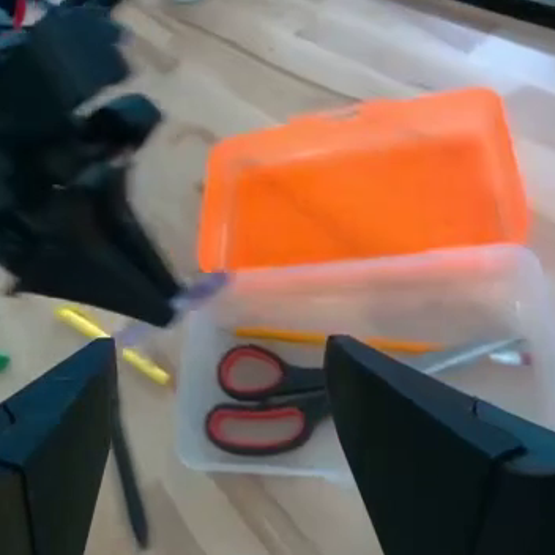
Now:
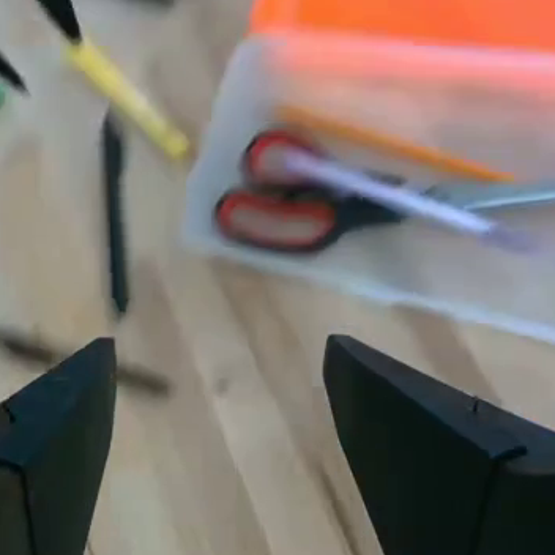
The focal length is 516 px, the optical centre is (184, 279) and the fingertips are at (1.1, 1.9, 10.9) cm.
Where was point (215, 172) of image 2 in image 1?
[196, 394]
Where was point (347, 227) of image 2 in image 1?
[318, 419]
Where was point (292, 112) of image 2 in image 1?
[246, 331]
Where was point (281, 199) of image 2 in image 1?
[257, 406]
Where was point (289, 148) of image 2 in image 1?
[252, 361]
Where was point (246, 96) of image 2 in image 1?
[207, 325]
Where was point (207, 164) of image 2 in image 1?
[188, 387]
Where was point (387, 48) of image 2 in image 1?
[304, 270]
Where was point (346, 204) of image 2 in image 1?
[311, 399]
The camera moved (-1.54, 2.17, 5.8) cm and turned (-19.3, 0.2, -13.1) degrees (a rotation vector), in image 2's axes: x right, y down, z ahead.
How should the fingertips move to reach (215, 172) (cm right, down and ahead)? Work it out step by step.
Match in image 1: (196, 394)
Lens distortion: small
With the camera's turn undone = (196, 394) rotated by (19.3, -0.2, 13.1) degrees = (188, 219)
Disparity in y = 219 - 172 = 47 px
Pixels from centre = 219 - 279 = -60 px
Depth = (focal length × move down - pixels from centre × move ahead) / disparity = (516 × 2.17 - (-60) × 5.8) / 47 = (1119.72 - (-348)) / 47 = 1467.72 / 47 = 31.2 cm
Right of the camera = (x - centre x) × depth / focal length = (215 - 184) × 31.2 / 516 = 1.9 cm
Down from the camera = (y - centre y) × depth / focal length = (172 - 279) × 31.2 / 516 = -6.5 cm
Offset = (right, down, depth) - fingertips = (1.9, -6.5, 31.2) - (1.1, 1.9, 10.9) = (0.8, -8.4, 20.3) cm
Is that point where the fingertips would close? no
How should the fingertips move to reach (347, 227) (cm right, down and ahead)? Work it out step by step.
Match in image 1: (318, 419)
Lens distortion: small
With the camera's turn undone = (318, 419) rotated by (19.3, -0.2, 13.1) degrees = (296, 268)
Disparity in x = 296 - 347 = -51 px
Pixels from centre = 296 - 184 = 112 px
Depth = (focal length × move right - pixels from centre × move ahead) / disparity = (516 × (-1.54) - 112 × 5.8) / (-51) = (-794.64 - 649.6) / (-51) = -1444.24 / (-51) = 28.3 cm
Right of the camera = (x - centre x) × depth / focal length = (347 - 184) × 28.3 / 516 = 8.9 cm
Down from the camera = (y - centre y) × depth / focal length = (227 - 279) × 28.3 / 516 = -2.9 cm
Offset = (right, down, depth) - fingertips = (8.9, -2.9, 28.3) - (1.1, 1.9, 10.9) = (7.8, -4.8, 17.4) cm
Is that point where the fingertips would close? no
